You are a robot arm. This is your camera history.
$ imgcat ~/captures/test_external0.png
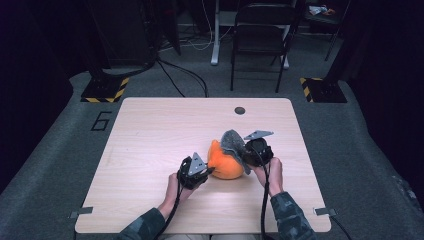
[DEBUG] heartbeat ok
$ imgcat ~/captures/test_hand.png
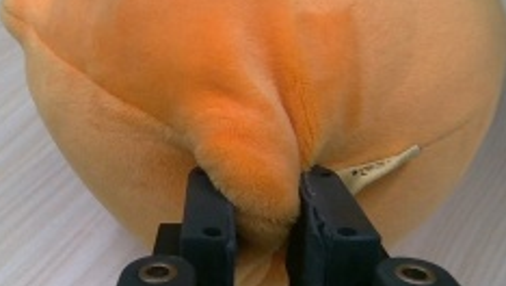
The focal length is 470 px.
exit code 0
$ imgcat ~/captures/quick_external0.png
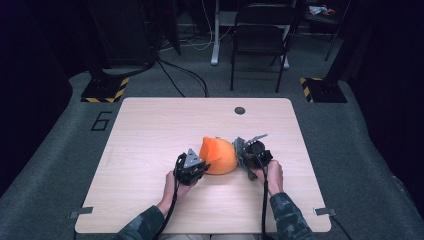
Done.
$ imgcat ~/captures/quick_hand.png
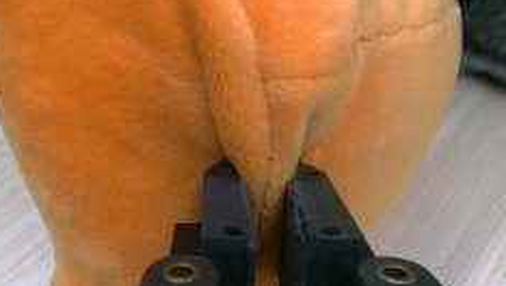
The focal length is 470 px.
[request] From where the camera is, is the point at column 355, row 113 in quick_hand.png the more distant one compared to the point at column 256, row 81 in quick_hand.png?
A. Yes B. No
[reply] A.
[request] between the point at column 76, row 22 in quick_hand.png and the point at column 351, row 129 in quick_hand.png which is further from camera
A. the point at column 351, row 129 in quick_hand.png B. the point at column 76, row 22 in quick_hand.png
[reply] A.
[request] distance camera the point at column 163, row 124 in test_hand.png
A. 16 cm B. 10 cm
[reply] B.
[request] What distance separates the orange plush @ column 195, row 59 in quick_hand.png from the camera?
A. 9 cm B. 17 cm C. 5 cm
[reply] A.
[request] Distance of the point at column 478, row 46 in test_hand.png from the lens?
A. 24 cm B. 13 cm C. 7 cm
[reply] B.
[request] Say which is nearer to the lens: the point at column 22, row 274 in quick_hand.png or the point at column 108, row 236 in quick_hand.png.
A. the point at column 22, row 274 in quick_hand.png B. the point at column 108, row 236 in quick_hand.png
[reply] B.
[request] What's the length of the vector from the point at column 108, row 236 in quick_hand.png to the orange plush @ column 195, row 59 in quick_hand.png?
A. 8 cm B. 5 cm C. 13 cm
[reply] B.
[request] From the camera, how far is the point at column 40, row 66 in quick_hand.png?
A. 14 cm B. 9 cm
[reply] B.
